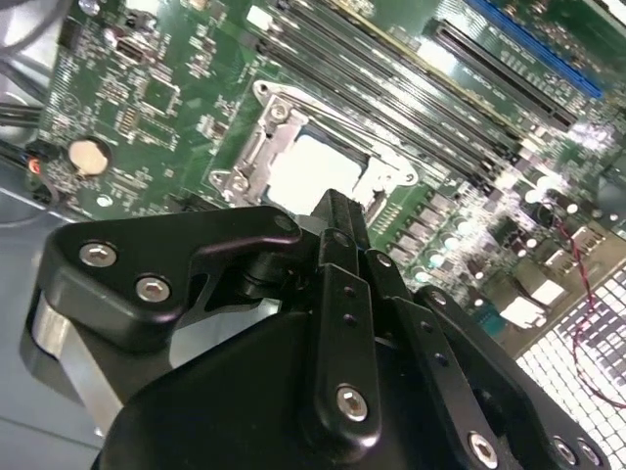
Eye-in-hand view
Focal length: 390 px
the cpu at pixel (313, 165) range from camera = 212 mm
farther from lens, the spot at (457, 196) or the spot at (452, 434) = the spot at (457, 196)
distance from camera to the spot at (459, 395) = 75 mm
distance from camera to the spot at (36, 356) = 77 mm
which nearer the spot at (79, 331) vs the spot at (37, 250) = the spot at (79, 331)
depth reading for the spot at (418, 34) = 189 mm
